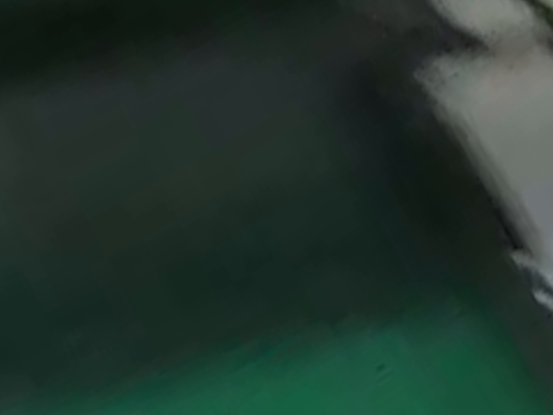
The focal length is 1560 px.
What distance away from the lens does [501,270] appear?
50.4 cm

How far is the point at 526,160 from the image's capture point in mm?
520

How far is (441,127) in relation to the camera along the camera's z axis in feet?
1.758

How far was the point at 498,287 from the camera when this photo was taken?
507 millimetres

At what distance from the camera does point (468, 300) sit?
0.528 meters

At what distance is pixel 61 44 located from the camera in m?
0.731

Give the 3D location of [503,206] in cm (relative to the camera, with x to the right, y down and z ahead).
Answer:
(7.5, -0.1, 50.9)

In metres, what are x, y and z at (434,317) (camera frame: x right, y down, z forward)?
(0.054, 0.038, 0.535)

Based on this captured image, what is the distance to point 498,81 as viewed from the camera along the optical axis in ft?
1.815

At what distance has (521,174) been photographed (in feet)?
1.687

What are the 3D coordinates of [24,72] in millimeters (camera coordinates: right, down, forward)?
(-113, -61, 732)

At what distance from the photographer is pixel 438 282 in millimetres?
541
